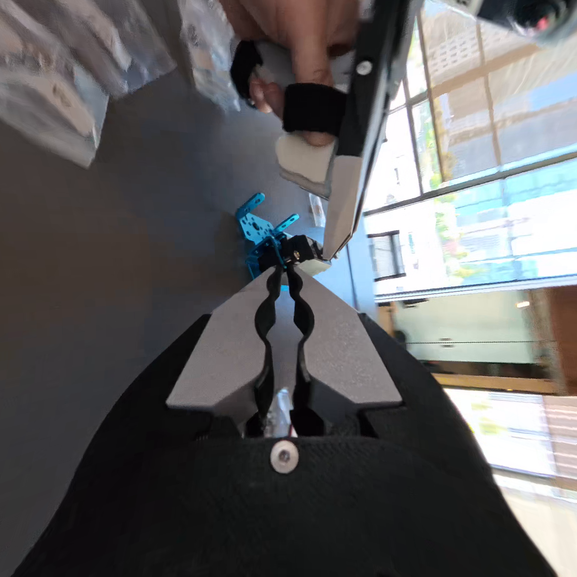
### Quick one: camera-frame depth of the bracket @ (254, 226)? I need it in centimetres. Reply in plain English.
Looking through the camera, the bracket @ (254, 226) is about 19.2 cm away.

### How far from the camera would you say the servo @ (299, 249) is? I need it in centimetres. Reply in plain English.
From the viewpoint of this photo, the servo @ (299, 249) is 16.0 cm away.

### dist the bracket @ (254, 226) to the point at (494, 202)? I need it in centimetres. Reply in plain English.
Straight-line distance, the bracket @ (254, 226) to the point at (494, 202): 356.2 cm.

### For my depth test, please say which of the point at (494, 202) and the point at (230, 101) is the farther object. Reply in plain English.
Looking at the point at (494, 202) and the point at (230, 101), the one further back is the point at (494, 202).

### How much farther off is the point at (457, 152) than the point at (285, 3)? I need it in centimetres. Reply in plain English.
The range offset of the point at (457, 152) beyond the point at (285, 3) is 271.0 cm.

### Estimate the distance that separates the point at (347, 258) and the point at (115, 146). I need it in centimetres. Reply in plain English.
The point at (347, 258) and the point at (115, 146) are 35.3 cm apart.

